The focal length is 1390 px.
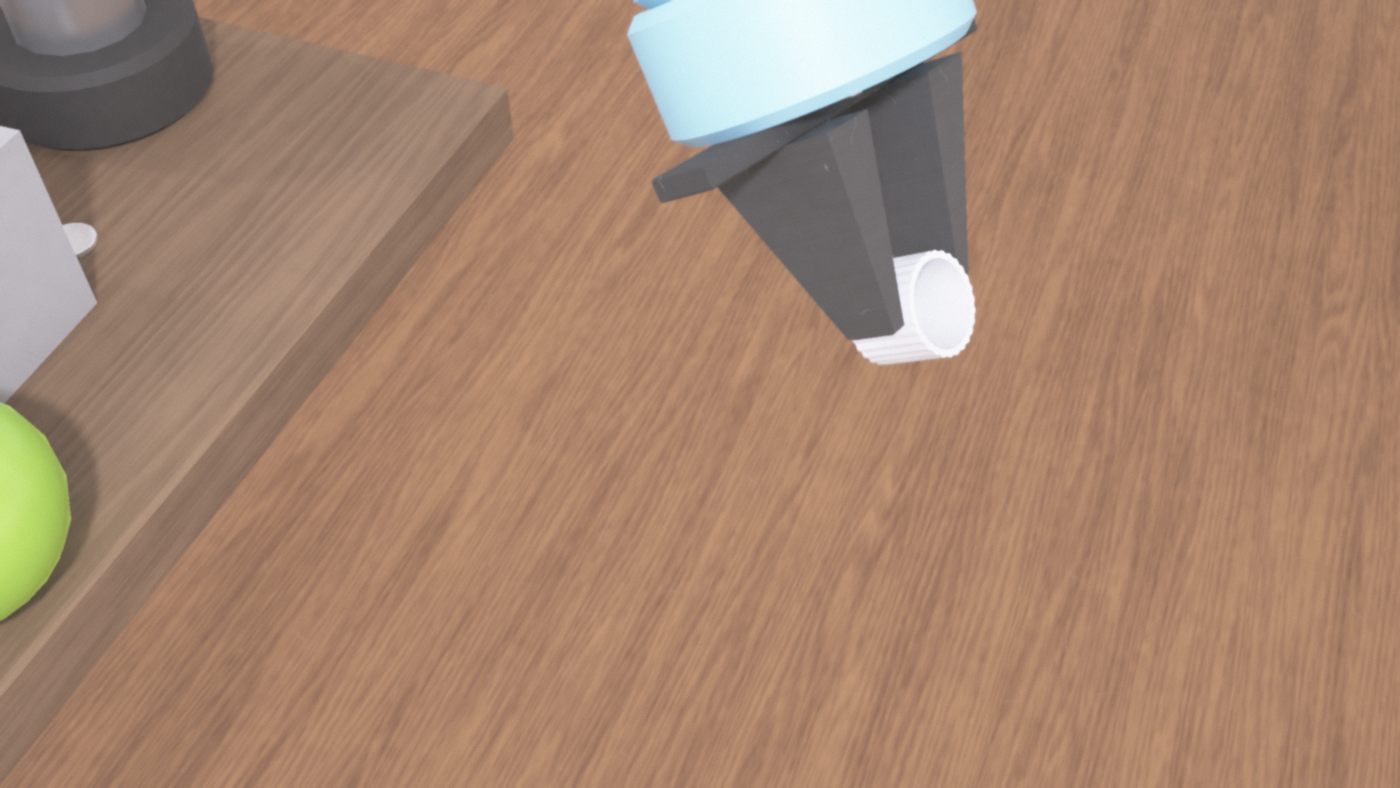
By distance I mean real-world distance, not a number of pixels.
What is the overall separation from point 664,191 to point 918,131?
0.077 metres

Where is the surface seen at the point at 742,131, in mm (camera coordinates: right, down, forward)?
(10, -60, 322)

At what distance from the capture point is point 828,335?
1631mm

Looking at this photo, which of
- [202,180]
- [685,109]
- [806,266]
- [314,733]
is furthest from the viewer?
[314,733]

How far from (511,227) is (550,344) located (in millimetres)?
220

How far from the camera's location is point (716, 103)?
31.9 cm

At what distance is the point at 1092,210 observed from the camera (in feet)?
5.839

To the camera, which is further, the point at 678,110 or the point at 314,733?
the point at 314,733

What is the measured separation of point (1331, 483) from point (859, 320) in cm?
128.8

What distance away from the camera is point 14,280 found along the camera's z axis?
455 millimetres

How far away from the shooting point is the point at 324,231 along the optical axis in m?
0.523

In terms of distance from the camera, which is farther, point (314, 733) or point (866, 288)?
point (314, 733)

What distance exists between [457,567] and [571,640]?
0.149 m

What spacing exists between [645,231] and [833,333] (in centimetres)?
29.2

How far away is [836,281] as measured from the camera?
0.347 meters

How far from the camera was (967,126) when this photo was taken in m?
1.903

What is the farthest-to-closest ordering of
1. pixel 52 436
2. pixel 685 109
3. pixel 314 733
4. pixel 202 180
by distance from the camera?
pixel 314 733 → pixel 202 180 → pixel 52 436 → pixel 685 109

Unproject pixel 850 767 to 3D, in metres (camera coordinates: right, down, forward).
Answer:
(0.135, 0.336, 1.255)

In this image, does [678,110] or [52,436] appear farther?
[52,436]

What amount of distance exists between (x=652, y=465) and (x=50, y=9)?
1.015 metres

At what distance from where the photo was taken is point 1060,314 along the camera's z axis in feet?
5.415

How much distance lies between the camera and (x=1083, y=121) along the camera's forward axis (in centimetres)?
190.8

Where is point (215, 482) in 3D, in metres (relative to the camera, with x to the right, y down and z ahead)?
(-0.160, 0.029, 0.462)
